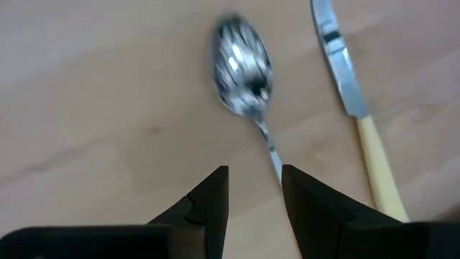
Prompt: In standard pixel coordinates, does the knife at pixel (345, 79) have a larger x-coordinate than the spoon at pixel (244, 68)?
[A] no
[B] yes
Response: B

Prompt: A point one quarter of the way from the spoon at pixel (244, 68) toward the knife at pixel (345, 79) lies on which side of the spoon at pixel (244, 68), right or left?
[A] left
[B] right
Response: B

